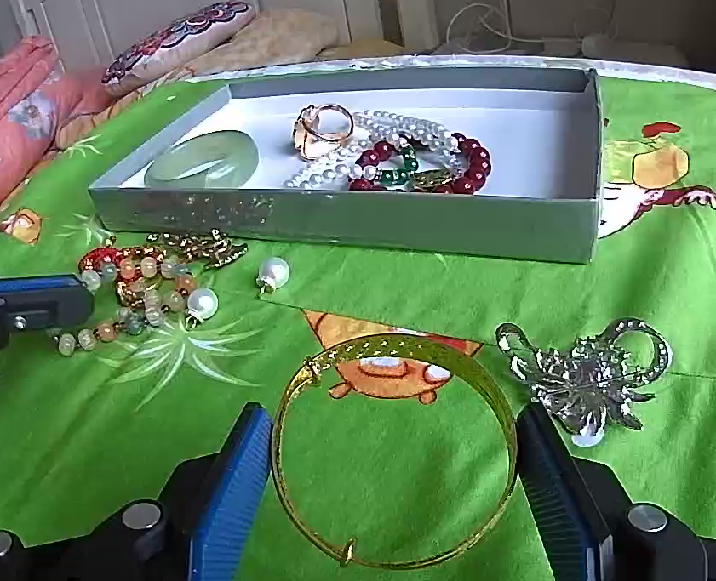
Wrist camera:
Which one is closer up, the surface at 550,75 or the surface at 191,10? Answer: Should be the surface at 550,75.
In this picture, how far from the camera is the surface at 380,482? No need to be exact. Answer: The surface at 380,482 sits about 15 cm away.
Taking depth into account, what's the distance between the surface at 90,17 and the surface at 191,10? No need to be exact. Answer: My estimate is 46 cm.
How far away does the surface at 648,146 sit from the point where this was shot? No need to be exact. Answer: 27 cm.
